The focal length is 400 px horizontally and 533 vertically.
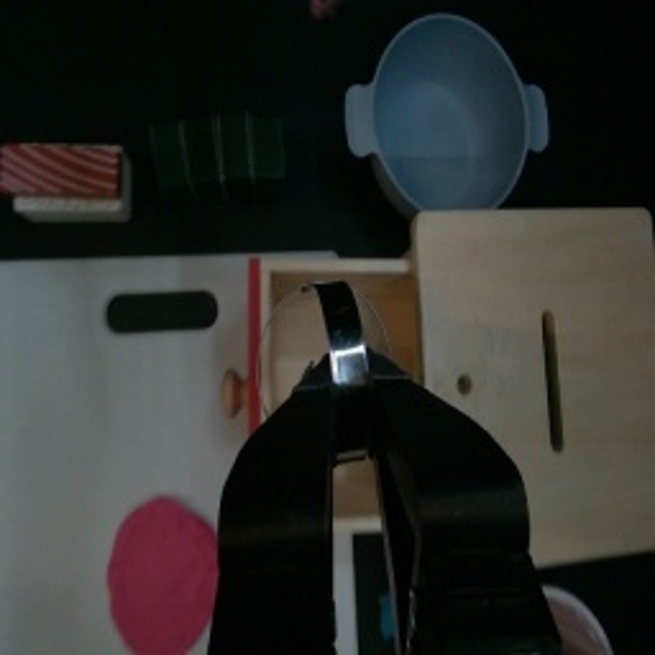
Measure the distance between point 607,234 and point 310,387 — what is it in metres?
0.23

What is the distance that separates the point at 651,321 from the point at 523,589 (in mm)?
250

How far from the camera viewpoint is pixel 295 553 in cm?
7.0

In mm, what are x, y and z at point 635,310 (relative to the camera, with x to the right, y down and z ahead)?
(192, -8, 247)

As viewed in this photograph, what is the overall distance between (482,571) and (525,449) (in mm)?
182

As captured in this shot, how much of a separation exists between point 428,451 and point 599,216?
0.24 meters

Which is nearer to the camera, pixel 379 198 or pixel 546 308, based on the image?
pixel 546 308

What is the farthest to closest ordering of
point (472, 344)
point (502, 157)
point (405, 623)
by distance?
point (502, 157) > point (472, 344) > point (405, 623)

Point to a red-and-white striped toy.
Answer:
(65, 172)

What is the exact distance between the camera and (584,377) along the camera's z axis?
9.35 inches

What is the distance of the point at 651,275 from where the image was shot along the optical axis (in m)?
0.25

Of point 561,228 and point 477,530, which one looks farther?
point 561,228

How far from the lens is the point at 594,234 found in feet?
0.81

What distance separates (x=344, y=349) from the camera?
0.12 m

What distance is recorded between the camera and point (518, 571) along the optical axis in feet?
0.23

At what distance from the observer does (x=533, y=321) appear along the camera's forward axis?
0.773ft

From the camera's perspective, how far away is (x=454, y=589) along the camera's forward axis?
6.7cm

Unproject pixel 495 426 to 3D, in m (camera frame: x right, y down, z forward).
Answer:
(0.095, 0.042, 0.226)

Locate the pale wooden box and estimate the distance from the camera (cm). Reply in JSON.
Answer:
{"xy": [538, 295], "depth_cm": 23.7}
